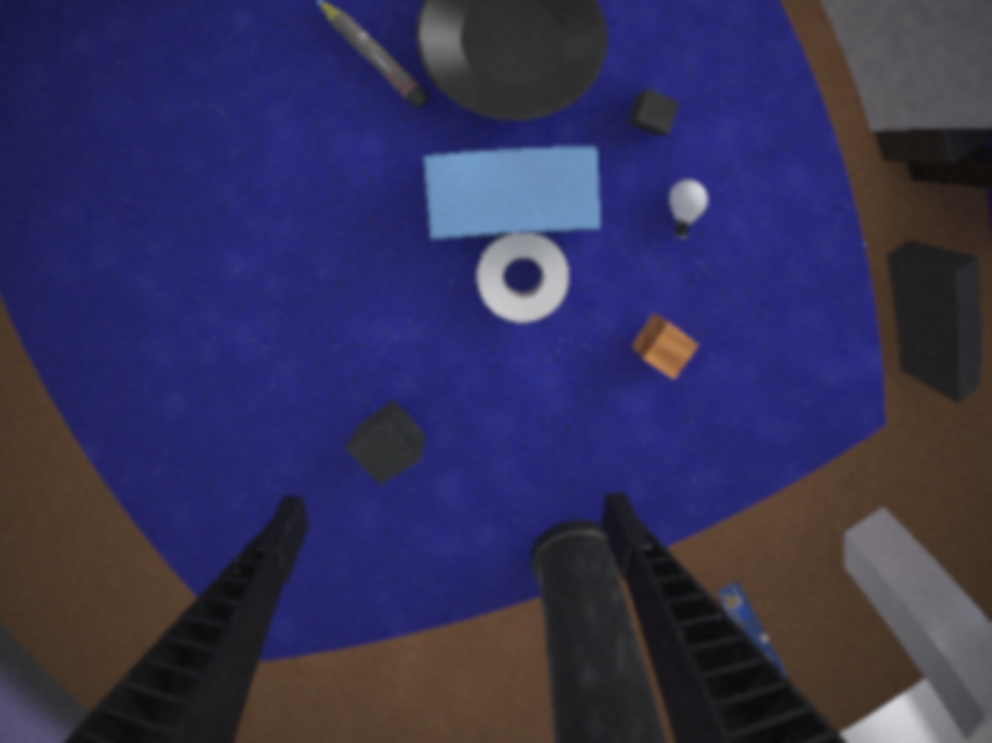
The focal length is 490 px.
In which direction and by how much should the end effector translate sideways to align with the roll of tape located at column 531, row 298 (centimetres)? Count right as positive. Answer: 5.6
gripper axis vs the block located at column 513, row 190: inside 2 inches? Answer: nope
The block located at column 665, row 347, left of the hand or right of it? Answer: right
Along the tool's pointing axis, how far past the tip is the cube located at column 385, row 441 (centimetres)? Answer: 20.7
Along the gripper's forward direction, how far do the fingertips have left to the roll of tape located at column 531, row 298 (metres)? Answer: 0.229
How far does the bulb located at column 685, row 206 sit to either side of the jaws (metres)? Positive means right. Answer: 0.172
